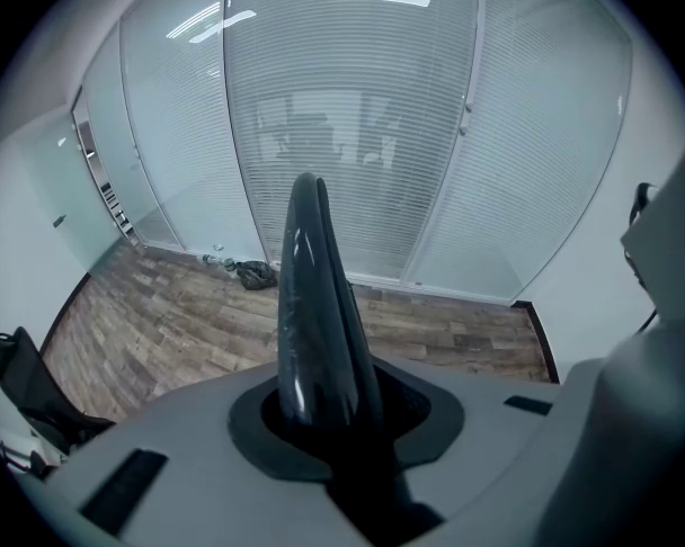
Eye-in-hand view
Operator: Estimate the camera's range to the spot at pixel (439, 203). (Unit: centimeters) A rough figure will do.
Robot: 80
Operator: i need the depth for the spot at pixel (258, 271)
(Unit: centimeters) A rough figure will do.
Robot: 129
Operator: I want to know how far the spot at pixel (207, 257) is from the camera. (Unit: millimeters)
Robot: 1395
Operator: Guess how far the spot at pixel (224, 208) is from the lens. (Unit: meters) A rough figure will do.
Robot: 1.03
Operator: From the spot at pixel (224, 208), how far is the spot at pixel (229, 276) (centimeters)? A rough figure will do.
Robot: 61
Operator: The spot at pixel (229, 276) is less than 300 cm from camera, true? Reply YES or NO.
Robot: YES
